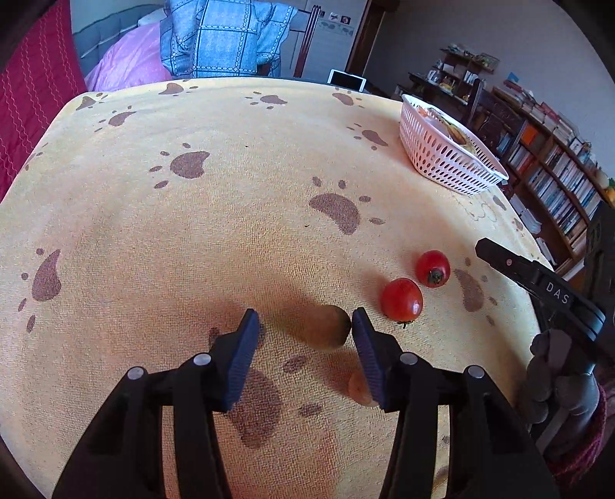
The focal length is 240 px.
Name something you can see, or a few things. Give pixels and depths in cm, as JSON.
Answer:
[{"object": "table", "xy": [230, 215], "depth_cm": 16.8}, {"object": "brown fruit", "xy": [321, 327], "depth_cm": 11.6}]

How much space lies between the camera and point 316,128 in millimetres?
276

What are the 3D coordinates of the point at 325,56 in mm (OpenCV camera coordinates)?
(299, -2960, 2619)

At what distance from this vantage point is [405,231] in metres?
0.203

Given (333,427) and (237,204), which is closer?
(333,427)

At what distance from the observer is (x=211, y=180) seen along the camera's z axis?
0.595 ft

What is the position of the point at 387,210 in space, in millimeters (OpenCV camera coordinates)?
(78, -41, 214)

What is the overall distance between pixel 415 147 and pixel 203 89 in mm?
334

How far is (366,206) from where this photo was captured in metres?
0.209

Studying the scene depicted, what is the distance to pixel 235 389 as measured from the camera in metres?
0.073

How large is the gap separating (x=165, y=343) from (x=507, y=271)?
0.805 feet

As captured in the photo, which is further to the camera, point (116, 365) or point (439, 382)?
point (116, 365)

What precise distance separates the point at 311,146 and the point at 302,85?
8.78 inches

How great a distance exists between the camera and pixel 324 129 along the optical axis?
28.0cm

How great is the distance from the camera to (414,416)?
5.0 cm

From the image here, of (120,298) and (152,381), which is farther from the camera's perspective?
(120,298)

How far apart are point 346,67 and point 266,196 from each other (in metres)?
3.937

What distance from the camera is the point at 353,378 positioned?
0.116 m
